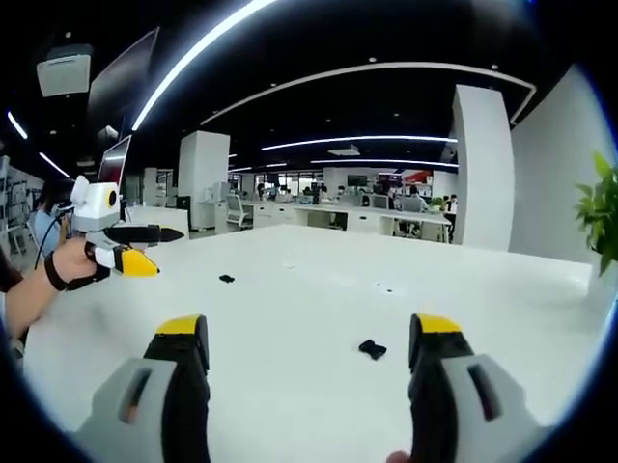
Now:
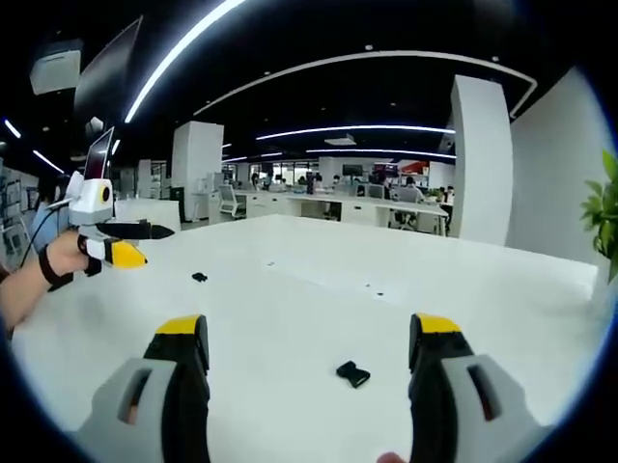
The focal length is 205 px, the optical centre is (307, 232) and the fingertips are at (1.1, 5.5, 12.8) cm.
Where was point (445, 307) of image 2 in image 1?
[448, 306]
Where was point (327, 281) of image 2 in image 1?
[342, 281]
